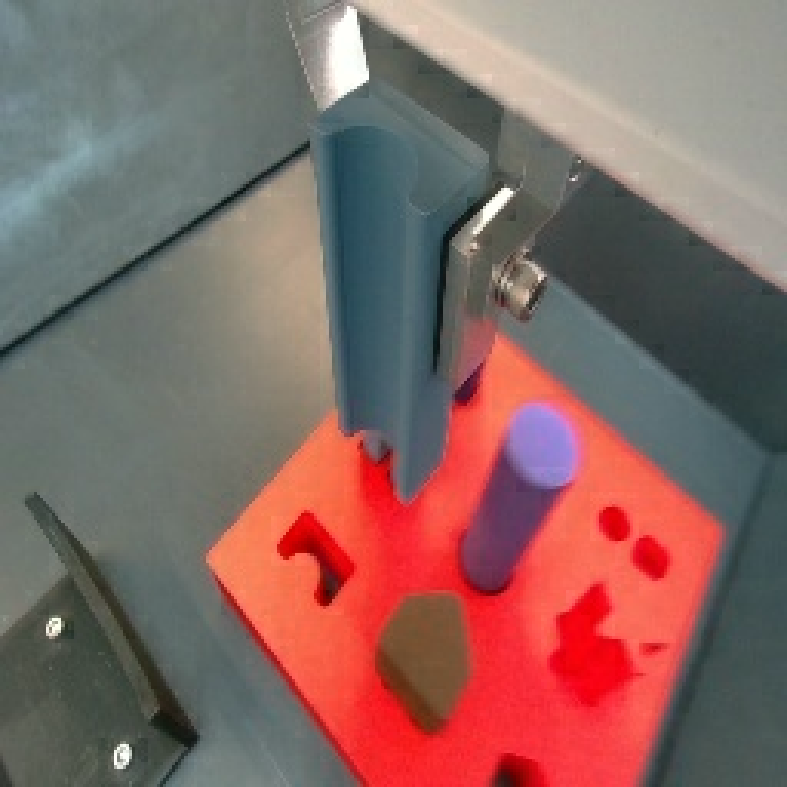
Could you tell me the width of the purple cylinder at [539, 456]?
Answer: 2.8 cm
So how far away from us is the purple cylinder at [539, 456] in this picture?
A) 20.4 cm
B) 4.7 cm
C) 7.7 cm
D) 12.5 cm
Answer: A) 20.4 cm
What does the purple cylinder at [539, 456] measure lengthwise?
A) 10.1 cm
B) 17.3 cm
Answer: A) 10.1 cm
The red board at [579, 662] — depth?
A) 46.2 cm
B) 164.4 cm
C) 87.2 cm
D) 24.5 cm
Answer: D) 24.5 cm
